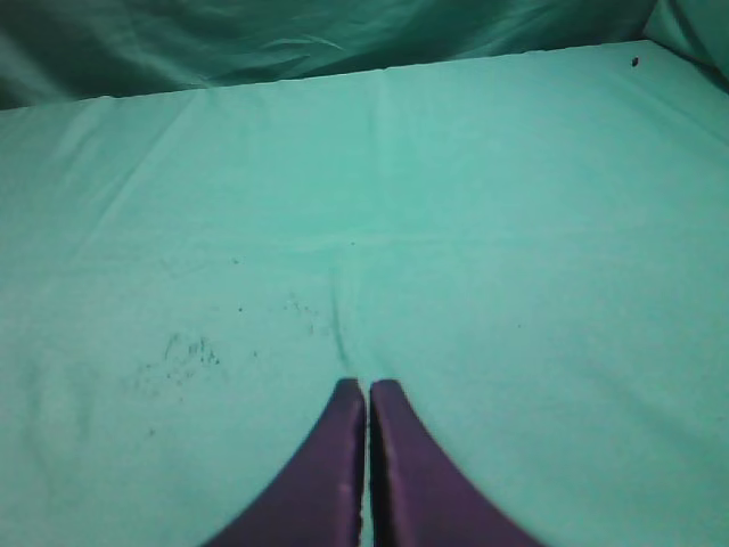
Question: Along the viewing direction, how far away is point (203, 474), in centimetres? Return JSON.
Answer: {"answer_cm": 27}

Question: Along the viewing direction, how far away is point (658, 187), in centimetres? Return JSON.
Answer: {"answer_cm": 41}

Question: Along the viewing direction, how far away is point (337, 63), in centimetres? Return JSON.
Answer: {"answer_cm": 71}

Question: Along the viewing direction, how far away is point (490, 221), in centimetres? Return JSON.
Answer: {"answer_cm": 40}

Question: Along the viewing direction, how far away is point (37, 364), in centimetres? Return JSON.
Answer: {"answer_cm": 35}

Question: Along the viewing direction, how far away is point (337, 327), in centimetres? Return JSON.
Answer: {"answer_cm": 34}

